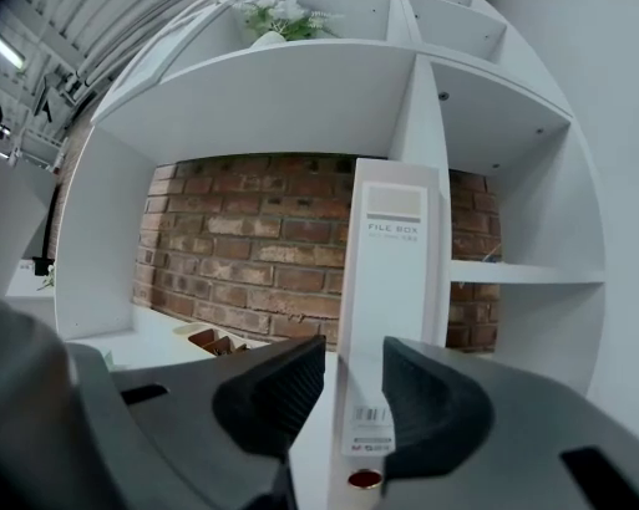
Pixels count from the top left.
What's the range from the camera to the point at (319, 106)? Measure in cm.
26.0cm
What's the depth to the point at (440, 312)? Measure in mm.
108mm
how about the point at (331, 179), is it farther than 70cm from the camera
no
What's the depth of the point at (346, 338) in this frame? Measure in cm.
10.5cm
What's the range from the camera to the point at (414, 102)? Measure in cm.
16.7cm
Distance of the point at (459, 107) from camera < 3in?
no
